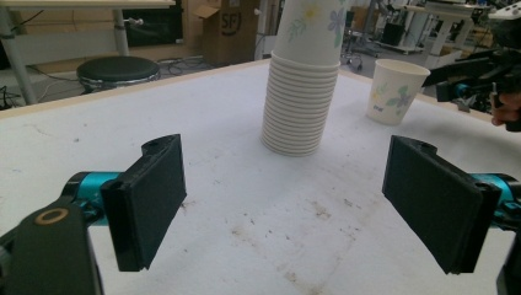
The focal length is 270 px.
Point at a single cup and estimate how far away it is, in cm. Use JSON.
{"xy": [396, 91], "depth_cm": 36.5}
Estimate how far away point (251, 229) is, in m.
0.207
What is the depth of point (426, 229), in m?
0.082
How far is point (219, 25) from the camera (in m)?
2.349
